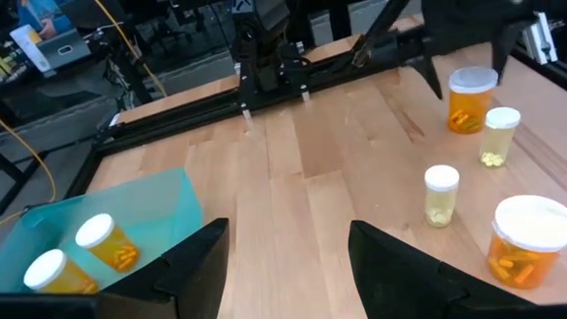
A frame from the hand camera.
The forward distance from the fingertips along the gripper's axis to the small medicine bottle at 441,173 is 0.17 m.
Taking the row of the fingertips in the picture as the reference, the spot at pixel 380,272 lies below it.
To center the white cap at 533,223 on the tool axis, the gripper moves 0.18 m right and 0.05 m down.
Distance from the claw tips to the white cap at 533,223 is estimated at 0.21 m.
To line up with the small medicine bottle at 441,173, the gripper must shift right.
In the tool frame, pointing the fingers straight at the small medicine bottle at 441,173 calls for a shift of 0.15 m right and 0.03 m down.
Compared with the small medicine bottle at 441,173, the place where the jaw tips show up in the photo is lower.
